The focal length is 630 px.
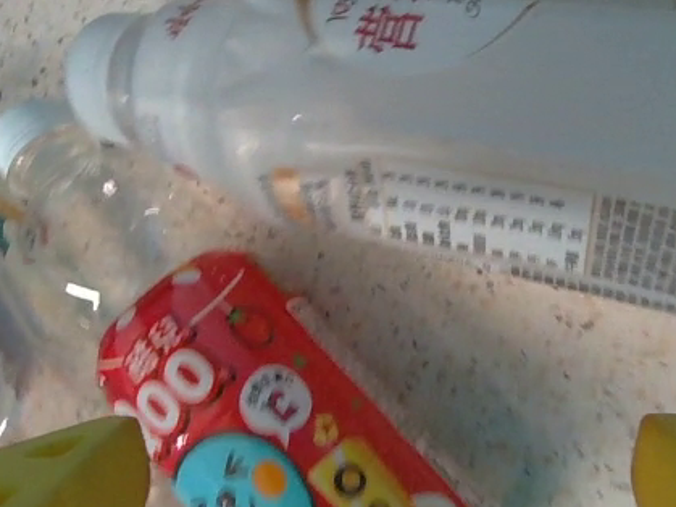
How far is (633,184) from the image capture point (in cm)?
11.3

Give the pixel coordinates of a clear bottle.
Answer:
(71, 191)

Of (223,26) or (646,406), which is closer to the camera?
(223,26)

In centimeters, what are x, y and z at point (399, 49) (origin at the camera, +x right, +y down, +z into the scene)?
(1.3, -4.2, 12.9)

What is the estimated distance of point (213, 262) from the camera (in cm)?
17.8

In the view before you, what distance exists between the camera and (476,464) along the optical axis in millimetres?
192

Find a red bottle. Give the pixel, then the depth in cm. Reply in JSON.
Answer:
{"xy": [281, 449], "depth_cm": 15.6}

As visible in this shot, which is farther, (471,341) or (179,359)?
(471,341)

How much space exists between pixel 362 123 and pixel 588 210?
0.049 metres

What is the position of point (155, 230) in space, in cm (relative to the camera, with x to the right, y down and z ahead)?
(-6.7, -0.9, 23.7)

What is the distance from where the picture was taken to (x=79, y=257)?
0.830 ft

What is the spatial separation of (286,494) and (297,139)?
0.083 m

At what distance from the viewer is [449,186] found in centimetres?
12.9

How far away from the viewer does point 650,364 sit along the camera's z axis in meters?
0.170

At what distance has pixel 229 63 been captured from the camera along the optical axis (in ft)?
0.480

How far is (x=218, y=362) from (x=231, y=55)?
0.247 ft

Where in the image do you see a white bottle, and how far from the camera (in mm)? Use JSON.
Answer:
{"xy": [507, 191], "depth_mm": 124}

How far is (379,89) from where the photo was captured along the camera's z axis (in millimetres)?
130

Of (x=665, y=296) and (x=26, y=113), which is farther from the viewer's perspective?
(x=26, y=113)

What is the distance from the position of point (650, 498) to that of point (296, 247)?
143 millimetres
